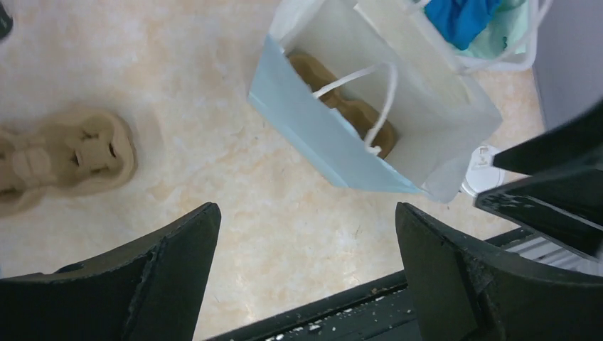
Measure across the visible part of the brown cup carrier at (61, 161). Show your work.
Actual span: about 9.8 cm
Edges: (50, 116), (70, 194)
Span in the image = sqrt((70 - 50)^2 + (194 - 116)^2) = 81 px
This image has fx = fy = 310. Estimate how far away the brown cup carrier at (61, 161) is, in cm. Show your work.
Depth = focal length * actual span / span in the image = 310 * 9.8 / 81 = 37.5 cm
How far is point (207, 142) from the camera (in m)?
0.48
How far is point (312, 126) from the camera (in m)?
0.34
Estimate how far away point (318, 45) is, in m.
0.43
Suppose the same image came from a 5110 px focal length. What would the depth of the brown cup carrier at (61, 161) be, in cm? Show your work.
Depth = focal length * actual span / span in the image = 5110 * 9.8 / 81 = 618.2 cm
